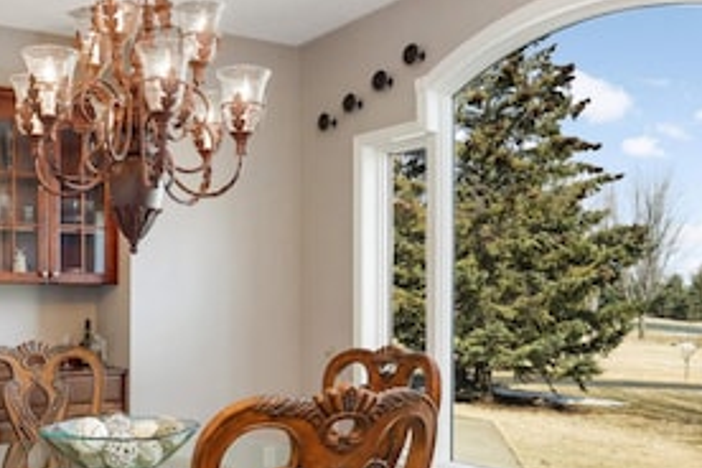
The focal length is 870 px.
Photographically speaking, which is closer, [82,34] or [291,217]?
[82,34]

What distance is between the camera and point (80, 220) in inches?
180

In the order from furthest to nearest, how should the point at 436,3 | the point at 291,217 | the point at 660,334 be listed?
the point at 291,217 > the point at 436,3 > the point at 660,334

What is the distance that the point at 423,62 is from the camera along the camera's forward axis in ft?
14.4

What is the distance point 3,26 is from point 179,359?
2028 millimetres

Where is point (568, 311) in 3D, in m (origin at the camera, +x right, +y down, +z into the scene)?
(0.90, 0.34, 3.98)

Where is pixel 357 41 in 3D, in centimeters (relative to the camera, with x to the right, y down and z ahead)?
(0, -100, 482)

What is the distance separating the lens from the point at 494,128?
4.30 meters

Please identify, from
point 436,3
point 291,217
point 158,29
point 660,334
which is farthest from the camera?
point 291,217

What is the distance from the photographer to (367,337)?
4.72m

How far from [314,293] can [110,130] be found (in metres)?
2.73

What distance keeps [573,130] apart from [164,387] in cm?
237

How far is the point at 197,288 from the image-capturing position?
4.78 meters

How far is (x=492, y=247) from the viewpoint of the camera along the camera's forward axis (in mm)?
4250

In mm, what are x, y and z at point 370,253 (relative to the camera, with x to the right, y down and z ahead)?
(81, 108, 4729)

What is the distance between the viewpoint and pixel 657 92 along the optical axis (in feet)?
12.3

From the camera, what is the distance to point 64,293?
4.74 metres

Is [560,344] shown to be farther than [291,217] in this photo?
No

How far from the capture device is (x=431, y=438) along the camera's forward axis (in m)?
1.76

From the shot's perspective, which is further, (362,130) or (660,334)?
(362,130)

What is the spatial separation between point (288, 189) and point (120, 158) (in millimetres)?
2736

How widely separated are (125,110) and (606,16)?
2.26 metres

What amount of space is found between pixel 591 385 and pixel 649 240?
2.10 feet
